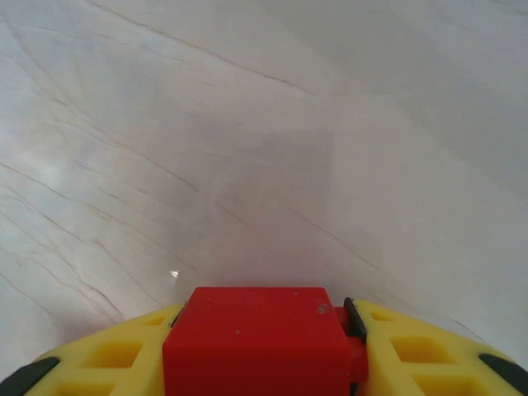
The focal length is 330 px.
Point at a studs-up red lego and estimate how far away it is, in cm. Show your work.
Pixel: (239, 341)
Endpoints: (165, 341), (360, 341)
Size in the image = 360 - 165 = 195 px
Physical size ≈ 4.0 cm
Depth = focal length * physical size / size in the image = 330 * 4.0 / 195 = 6.8 cm
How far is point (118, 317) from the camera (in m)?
0.110
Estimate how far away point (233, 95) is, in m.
0.099
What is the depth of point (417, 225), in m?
0.100
